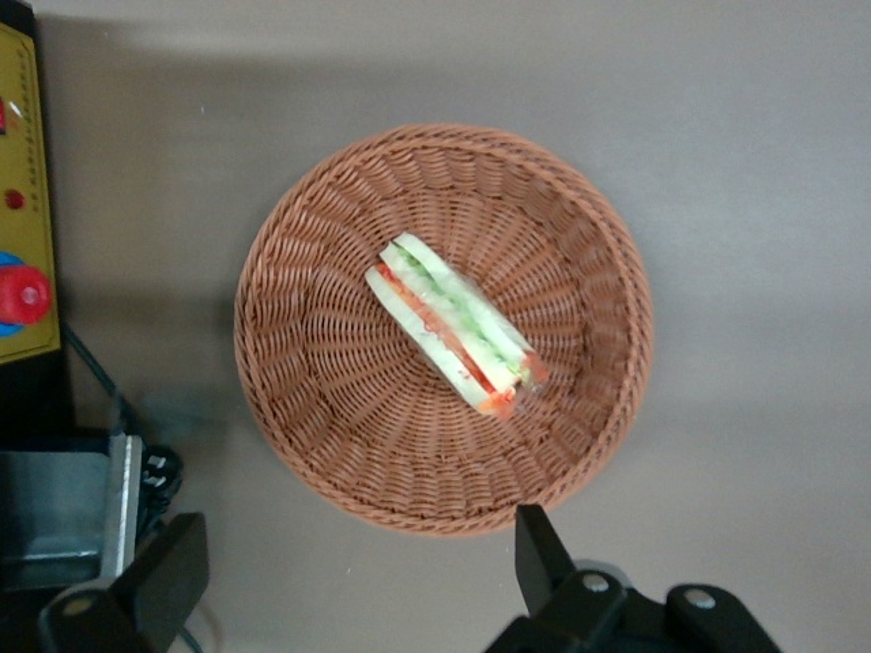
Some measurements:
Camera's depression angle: 81 deg
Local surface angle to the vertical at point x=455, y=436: 87 deg
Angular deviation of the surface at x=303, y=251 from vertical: 29 deg
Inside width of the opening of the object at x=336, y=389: 276 mm
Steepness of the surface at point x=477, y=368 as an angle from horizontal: 35 deg
